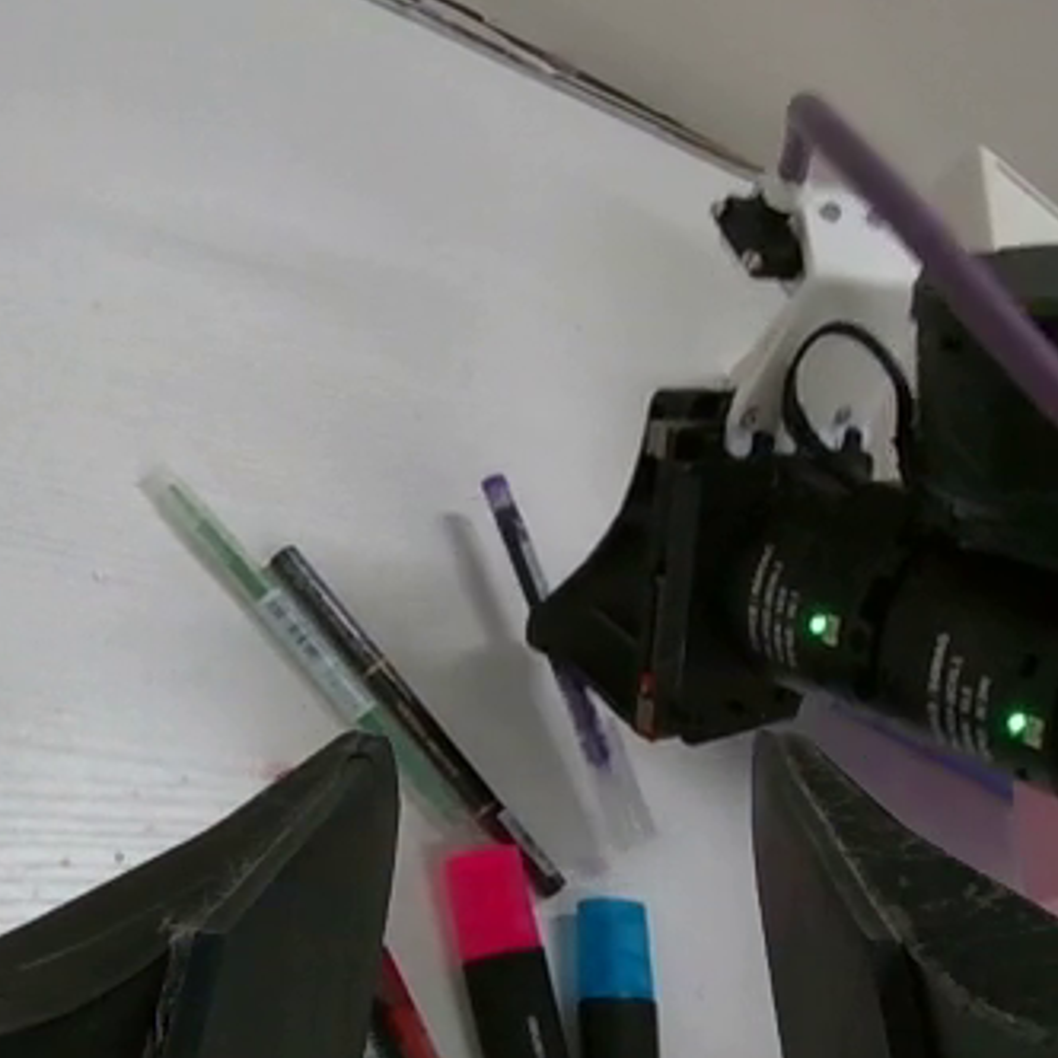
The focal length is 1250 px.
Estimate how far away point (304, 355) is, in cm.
44.8
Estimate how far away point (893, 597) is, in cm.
29.5
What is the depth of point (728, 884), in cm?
45.5
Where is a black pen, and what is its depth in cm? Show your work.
Position in the image: (489, 811)
Edges: (278, 552), (553, 891)
Span in pixels = √((553 − 278)² + (891 − 552)²) = 437 px
Actual span ≈ 13.9 cm
Distance = focal length × actual span ÷ span in pixels = 1250 × 13.9 ÷ 437 = 39.8 cm
